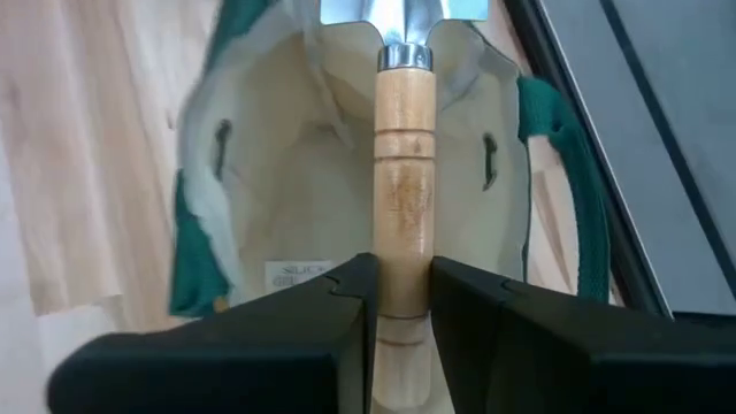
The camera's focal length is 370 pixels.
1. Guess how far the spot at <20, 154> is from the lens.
about 9.0 inches
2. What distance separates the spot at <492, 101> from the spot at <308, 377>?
about 6.1 inches
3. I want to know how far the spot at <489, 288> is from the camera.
about 2.7 inches
